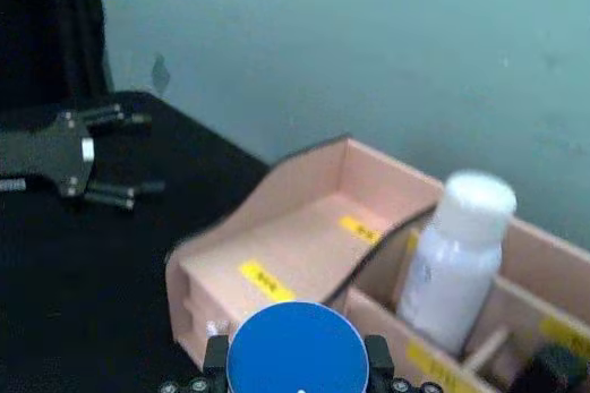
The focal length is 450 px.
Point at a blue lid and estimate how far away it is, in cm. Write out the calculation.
Position in the image: (297, 356)
Opposite edges: (228, 367), (367, 367)
Apparent size = 367 - 228 = 139 px
True size ≈ 4.5 cm
Distance from the camera = focal length · true size / apparent size = 450 · 4.5 / 139 = 14.6 cm
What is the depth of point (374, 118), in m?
0.476
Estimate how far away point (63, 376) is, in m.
0.337
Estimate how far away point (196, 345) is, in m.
0.357
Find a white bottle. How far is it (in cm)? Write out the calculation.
Position in the image: (455, 263)
Opposite edges: (423, 334), (493, 175)
Apparent size = √((493 - 423)² + (334 - 175)²) = 174 px
True size ≈ 9.8 cm
Distance from the camera = focal length · true size / apparent size = 450 · 9.8 / 174 = 25.3 cm
